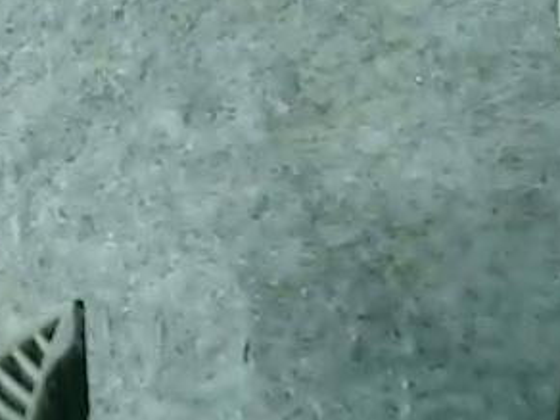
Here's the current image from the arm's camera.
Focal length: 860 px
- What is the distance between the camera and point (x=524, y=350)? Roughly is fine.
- The depth is 188 mm.
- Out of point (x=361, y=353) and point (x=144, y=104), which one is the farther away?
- The farther one is point (x=144, y=104).
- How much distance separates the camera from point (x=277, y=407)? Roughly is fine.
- 199 mm.
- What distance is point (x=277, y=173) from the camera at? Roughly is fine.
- The camera is 219 mm from point (x=277, y=173).
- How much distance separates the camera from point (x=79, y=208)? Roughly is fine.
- Depth: 234 mm.
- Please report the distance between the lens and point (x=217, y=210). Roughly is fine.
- Somewhere near 221 mm.
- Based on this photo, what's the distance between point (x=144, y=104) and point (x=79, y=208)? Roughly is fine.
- Somewhere around 34 mm.
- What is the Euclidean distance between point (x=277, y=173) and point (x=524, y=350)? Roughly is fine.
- Around 71 mm, point to point.
